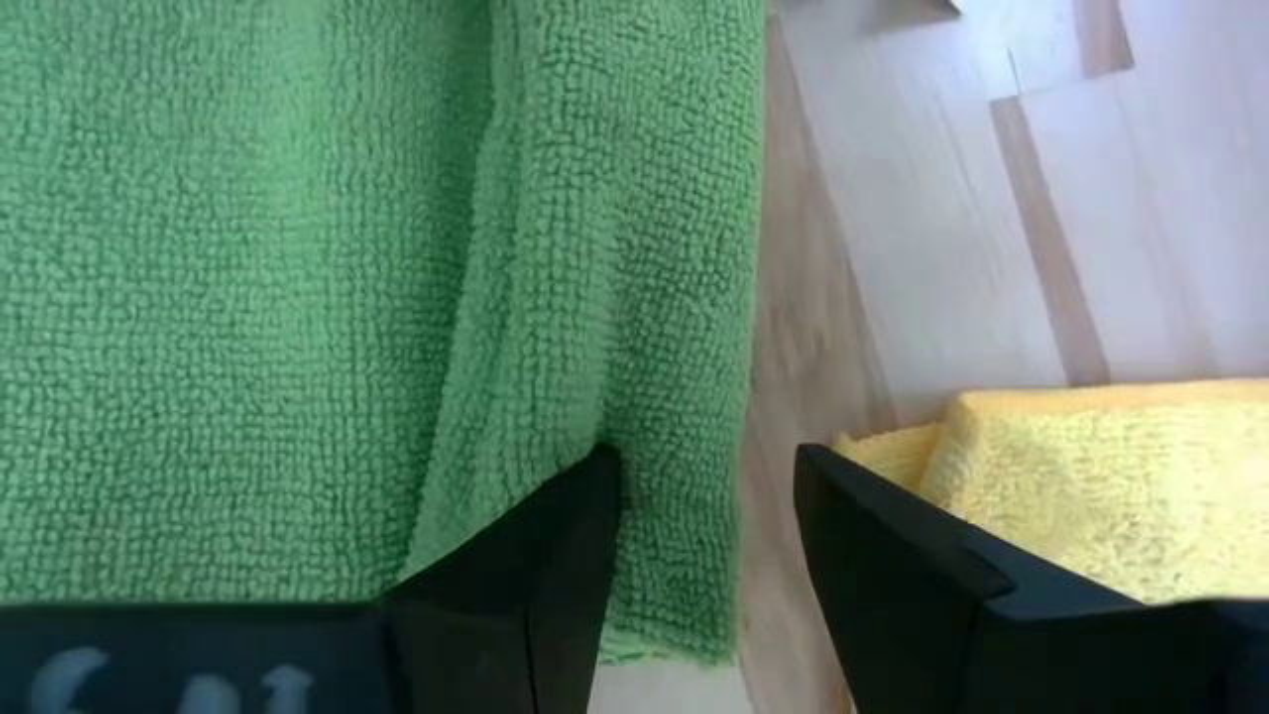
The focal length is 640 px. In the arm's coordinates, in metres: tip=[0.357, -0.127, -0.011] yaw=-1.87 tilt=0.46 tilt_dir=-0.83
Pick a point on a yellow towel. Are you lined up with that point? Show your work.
Yellow towel: at (1113, 475)
Going straight down, the gripper lands at: (699, 476)
Offset right in the picture: about 0.090 m
Offset up in the picture: about -0.003 m
Picture right, in the arm's axes = (cos(yaw), sin(yaw)) = (cos(-1.87), sin(-1.87)) = (-0.295, -0.956)
Picture up, in the arm's axes = (-sin(yaw), cos(yaw)) = (0.956, -0.295)
Move = offset right * picture right + offset up * picture up = 0.090 * (-0.295, -0.956) + (-0.003) * (0.956, -0.295) = (-0.029, -0.085) m
Goal = tip + move = (0.357, -0.127) + (-0.029, -0.085) = (0.328, -0.212) m
Distance to move = sqrt((-0.029)^2 + (-0.085)^2) = 0.090 m
Lined up (within 0.02 m)? 0.090 >= 0.02, so no
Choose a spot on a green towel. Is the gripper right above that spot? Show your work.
Green towel: at (381, 211)
Going straight down, the gripper lands at: (699, 476)
Offset right in the picture: about -0.055 m
Offset up in the picture: about 0.050 m
Picture right, in the arm's axes = (cos(yaw), sin(yaw)) = (cos(-1.87), sin(-1.87)) = (-0.295, -0.956)
Picture up, in the arm's axes = (-sin(yaw), cos(yaw)) = (0.956, -0.295)
Move = offset right * picture right + offset up * picture up = -0.055 * (-0.295, -0.956) + 0.050 * (0.956, -0.295) = (0.064, 0.038) m
Goal = tip + move = (0.357, -0.127) + (0.064, 0.038) = (0.421, -0.089) m
Distance to move = sqrt(0.064^2 + 0.038^2) = 0.074 m
Lined up (within 0.02 m)? 0.074 >= 0.02, so no
